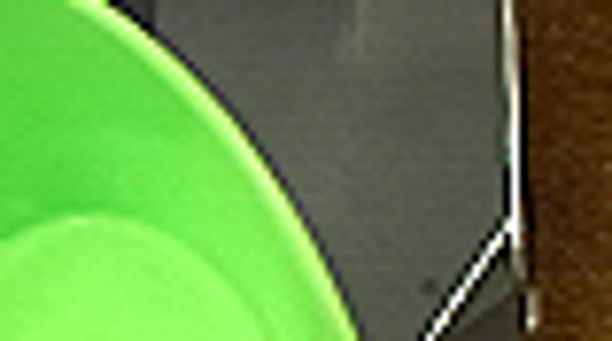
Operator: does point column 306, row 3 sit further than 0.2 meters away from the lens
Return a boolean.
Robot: True
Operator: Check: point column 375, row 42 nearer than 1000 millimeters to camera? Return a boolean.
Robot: True
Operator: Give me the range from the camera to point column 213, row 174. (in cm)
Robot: 13.0 centimeters.
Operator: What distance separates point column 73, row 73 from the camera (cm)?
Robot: 14.0 centimeters.
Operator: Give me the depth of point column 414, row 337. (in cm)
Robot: 40.7 centimeters.
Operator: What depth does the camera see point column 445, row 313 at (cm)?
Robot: 41.0 centimeters.
